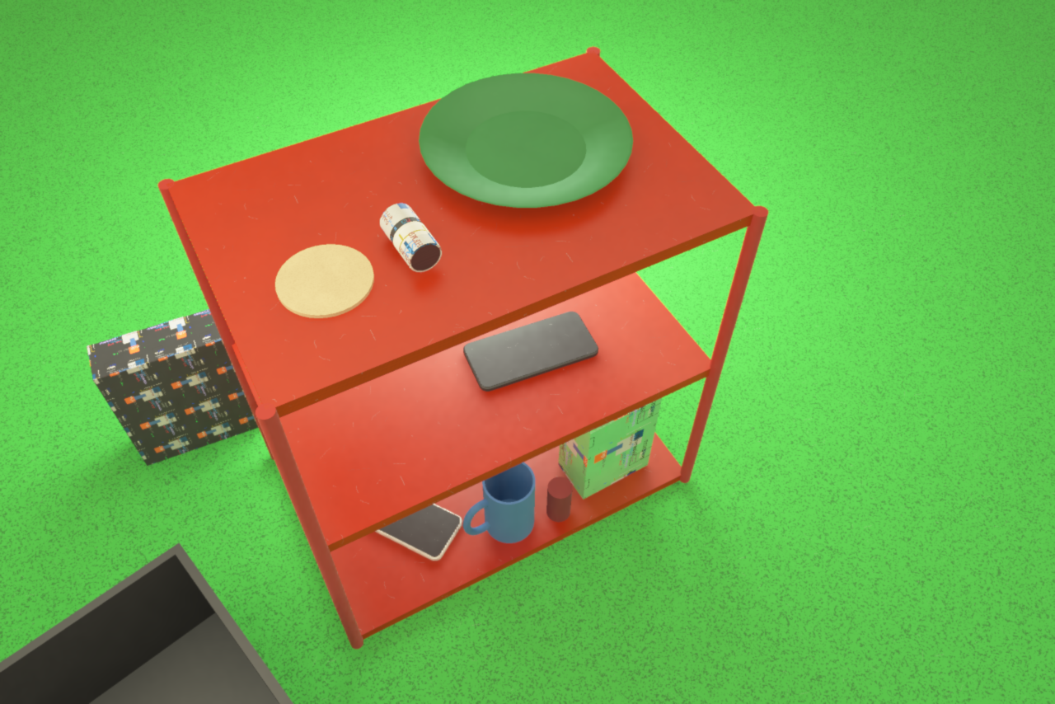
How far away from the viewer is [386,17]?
6.533 ft

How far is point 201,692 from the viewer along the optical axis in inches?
41.60

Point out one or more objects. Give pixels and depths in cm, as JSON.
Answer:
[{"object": "cylinder", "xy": [559, 499], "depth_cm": 113.9}, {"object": "box", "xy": [171, 387], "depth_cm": 116.1}]

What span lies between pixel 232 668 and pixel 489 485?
384 millimetres

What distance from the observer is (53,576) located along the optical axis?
3.774 ft

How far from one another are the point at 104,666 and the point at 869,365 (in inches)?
44.86

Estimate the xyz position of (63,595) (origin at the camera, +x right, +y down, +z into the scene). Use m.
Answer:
(-0.597, 0.314, 1.134)

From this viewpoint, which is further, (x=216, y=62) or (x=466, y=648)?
(x=216, y=62)

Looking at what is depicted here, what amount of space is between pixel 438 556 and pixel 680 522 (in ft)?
1.092

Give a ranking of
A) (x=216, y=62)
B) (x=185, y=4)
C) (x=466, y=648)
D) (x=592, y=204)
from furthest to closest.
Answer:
(x=185, y=4)
(x=216, y=62)
(x=466, y=648)
(x=592, y=204)

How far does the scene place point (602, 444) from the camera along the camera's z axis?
112.1cm

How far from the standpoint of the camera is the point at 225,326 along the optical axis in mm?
1034

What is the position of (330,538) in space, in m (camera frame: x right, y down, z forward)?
(-0.202, 0.191, 0.902)

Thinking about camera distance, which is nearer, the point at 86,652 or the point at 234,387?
the point at 86,652

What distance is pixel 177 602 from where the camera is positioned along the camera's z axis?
1.047m

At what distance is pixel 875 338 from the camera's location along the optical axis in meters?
1.412

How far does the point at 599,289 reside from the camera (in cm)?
112.1

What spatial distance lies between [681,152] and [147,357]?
707 mm
